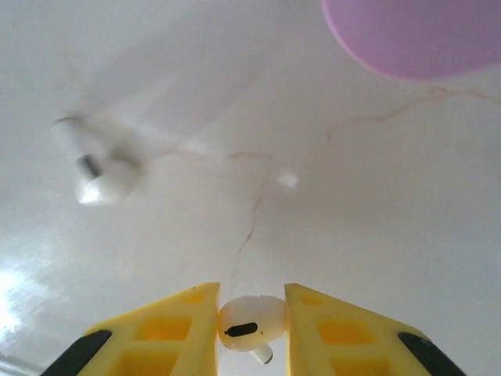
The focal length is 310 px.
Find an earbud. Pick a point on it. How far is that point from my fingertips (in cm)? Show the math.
Where the fingertips would meet: pixel (253, 298), depth ≈ 9.4 cm
Earbud: pixel (251, 321), depth ≈ 8.6 cm
Ahead = object depth − fingertip depth = 8.6 − 9.4 = -0.8 cm
Right of the fingertips ≈ -0.1 cm
Down from the fingertips ≈ 0.4 cm
Straight-line distance = √(ahead² + right² + down²) = √((-0.8)² + (-0.1)² + 0.4²) = 0.9 cm
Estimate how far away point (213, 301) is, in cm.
7.8
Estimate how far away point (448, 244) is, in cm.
10.4
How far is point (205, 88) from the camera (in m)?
0.09
